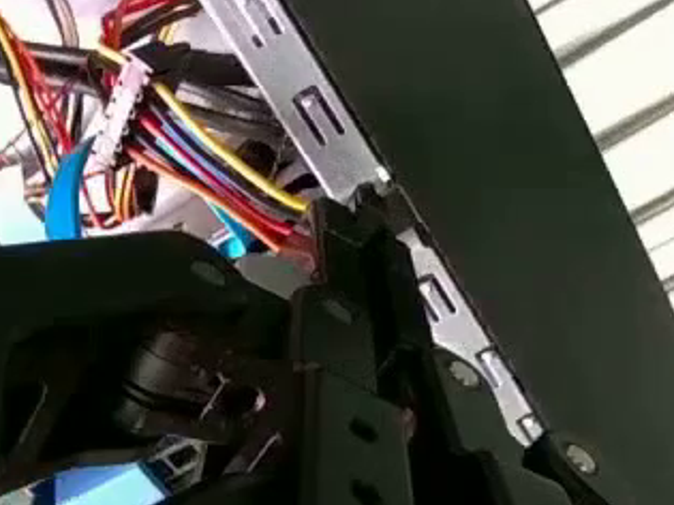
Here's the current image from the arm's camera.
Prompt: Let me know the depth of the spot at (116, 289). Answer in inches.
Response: Roughly 3.9 in.

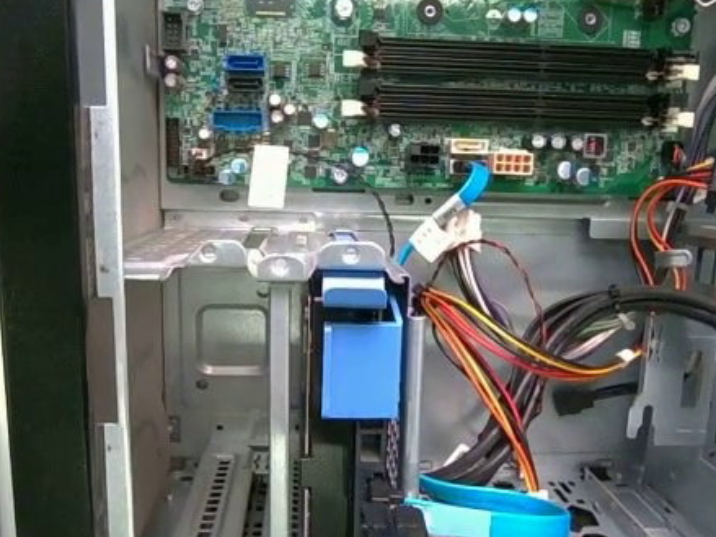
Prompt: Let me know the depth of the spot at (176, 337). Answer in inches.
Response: Roughly 12.6 in.

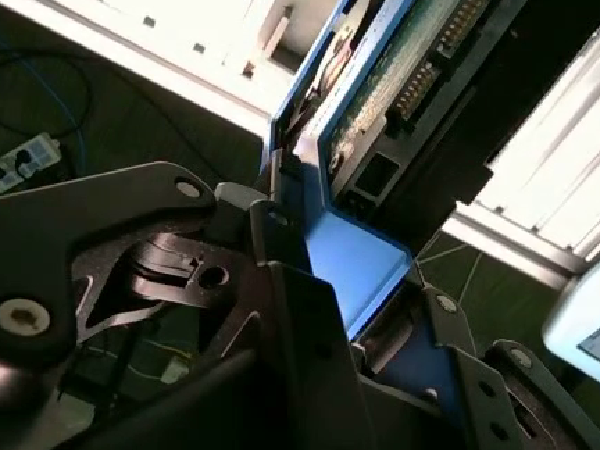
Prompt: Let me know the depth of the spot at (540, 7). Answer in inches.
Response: Roughly 4.3 in.

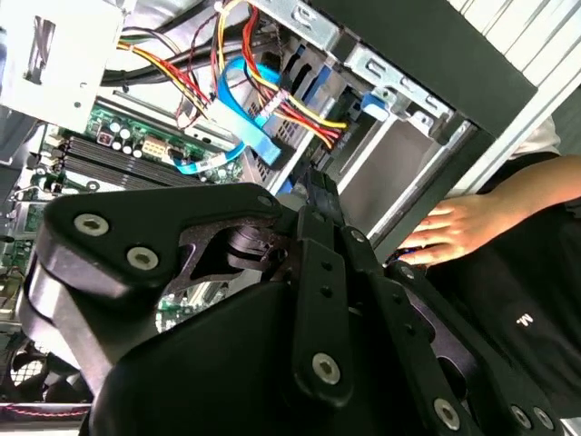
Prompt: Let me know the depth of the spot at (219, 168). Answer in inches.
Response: Roughly 14.4 in.

